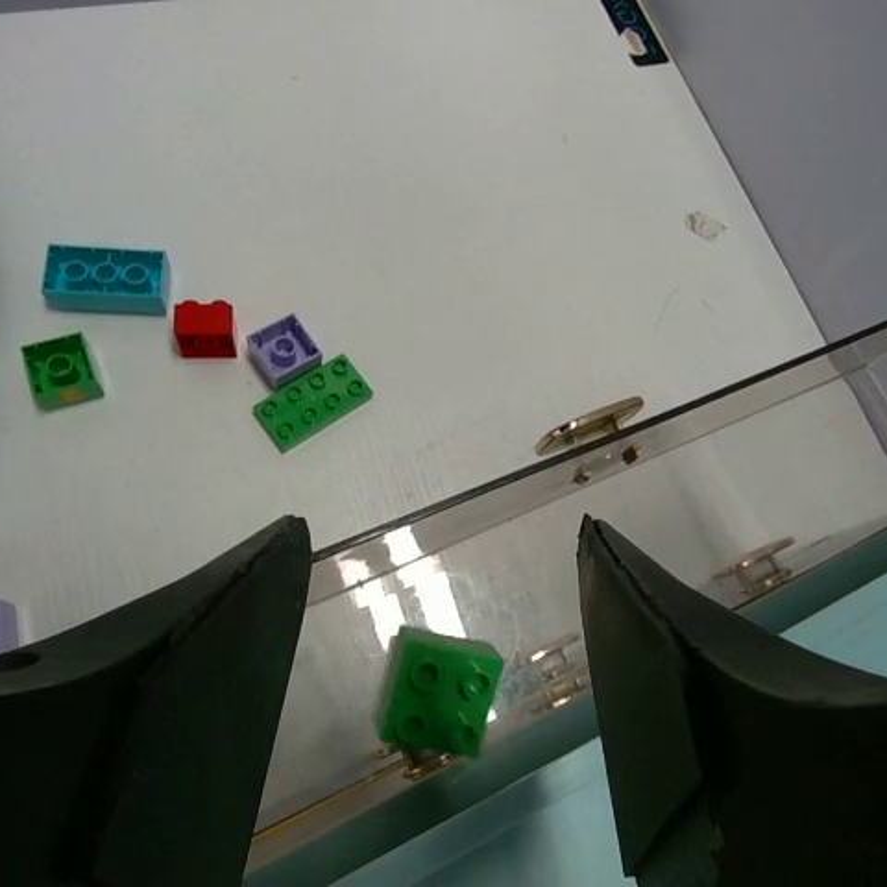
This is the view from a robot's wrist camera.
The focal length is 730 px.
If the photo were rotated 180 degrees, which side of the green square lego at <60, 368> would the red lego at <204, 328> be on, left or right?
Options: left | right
left
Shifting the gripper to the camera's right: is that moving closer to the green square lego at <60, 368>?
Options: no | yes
no
